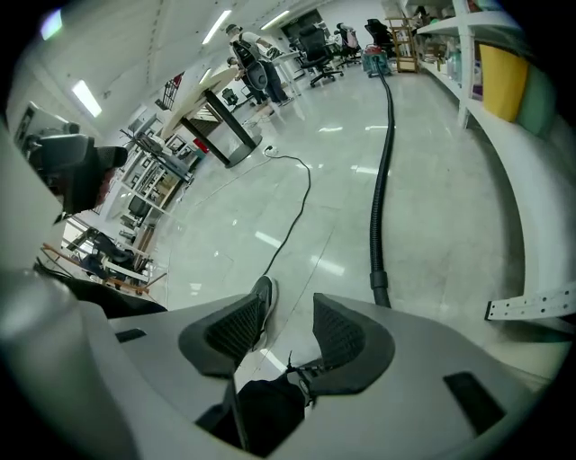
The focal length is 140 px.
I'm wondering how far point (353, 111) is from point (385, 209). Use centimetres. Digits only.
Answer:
95.1
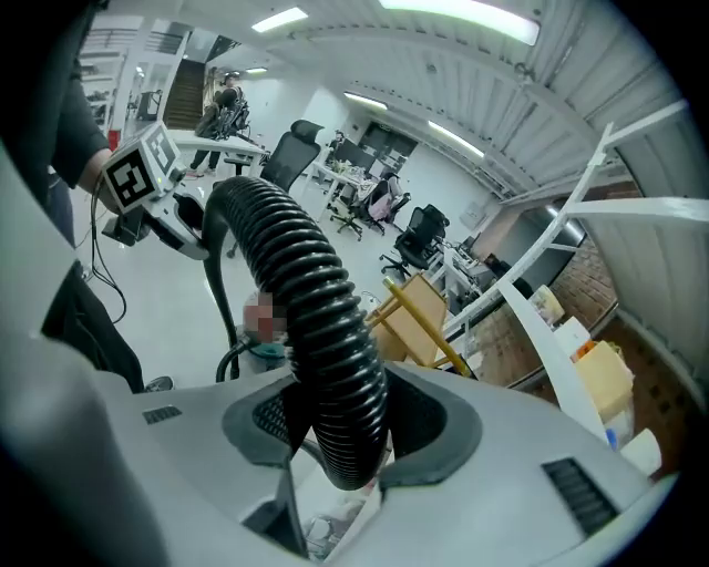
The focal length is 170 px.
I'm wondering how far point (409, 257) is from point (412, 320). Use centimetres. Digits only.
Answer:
167.7
